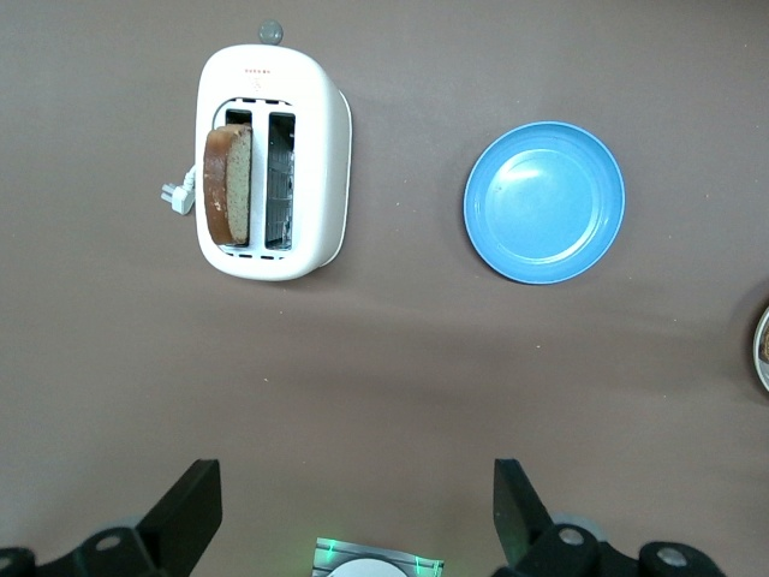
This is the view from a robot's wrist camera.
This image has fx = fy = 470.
Query: After a 60 centimetres push forward along its pointing axis, is the end effector still shy of the cream toaster? Write 1 for yes and 0 for no.
Result: 0
Query: Do you need to move left to be aligned with the cream toaster? Write 1 for yes and 0 for no.
Result: 1
